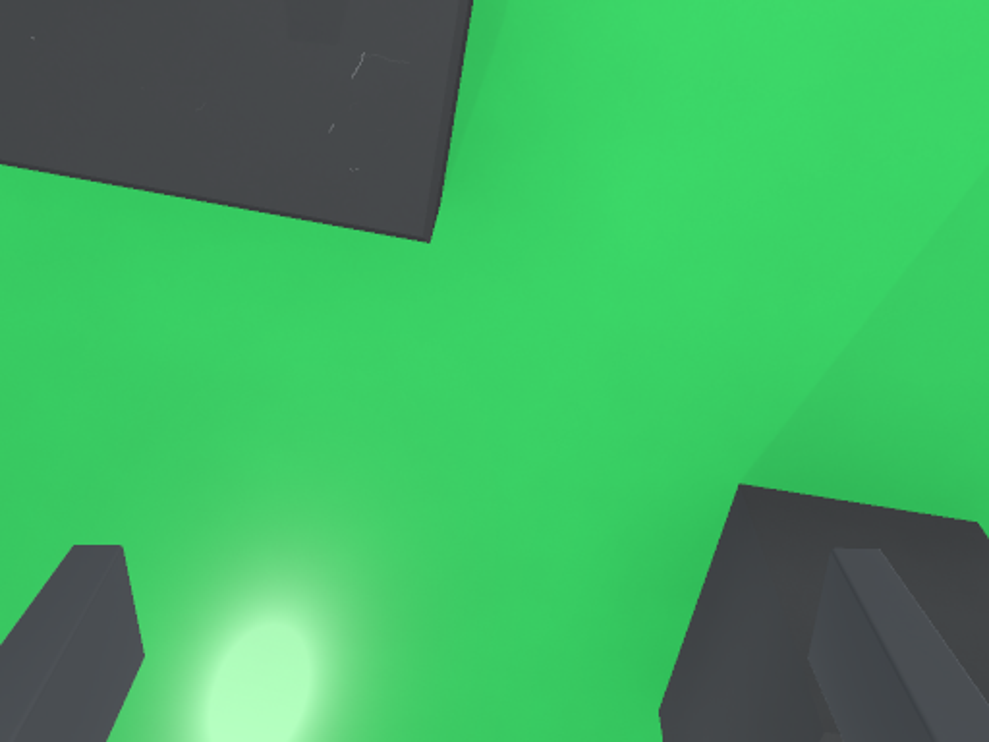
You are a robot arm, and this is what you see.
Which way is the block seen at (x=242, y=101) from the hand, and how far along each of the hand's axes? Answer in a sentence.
The displacement from the fingertips to the block seen at (x=242, y=101) in the end-effector frame is 40 millimeters left, 64 millimeters up and 52 millimeters forward.
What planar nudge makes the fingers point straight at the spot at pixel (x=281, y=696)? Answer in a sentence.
Aiming the tool tip at the spot at pixel (x=281, y=696) without moving forward requires 56 millimeters left and 103 millimeters down.
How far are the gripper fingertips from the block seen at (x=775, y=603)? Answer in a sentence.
From the fingertips, the distance to the block seen at (x=775, y=603) comes to 76 millimeters.
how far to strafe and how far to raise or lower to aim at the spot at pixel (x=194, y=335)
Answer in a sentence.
Before approaching the spot at pixel (x=194, y=335), the arm must first move 64 millimeters left and 8 millimeters up.
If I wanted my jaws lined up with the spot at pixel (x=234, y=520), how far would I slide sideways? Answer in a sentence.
Laterally, the spot at pixel (x=234, y=520) lies away from the gripper tips by 61 millimeters left.
